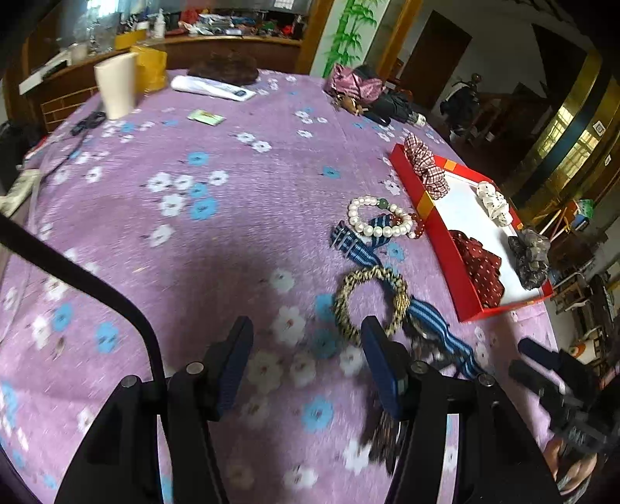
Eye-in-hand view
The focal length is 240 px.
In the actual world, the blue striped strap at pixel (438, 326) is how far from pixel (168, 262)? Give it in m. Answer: Approx. 0.215 m
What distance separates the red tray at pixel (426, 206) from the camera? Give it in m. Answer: Approx. 0.248 m
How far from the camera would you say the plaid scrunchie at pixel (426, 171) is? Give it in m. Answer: Approx. 0.248 m
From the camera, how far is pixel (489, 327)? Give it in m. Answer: Approx. 0.203 m
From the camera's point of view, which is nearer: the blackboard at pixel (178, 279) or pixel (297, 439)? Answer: Blackboard not visible
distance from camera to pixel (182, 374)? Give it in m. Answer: Approx. 0.069 m
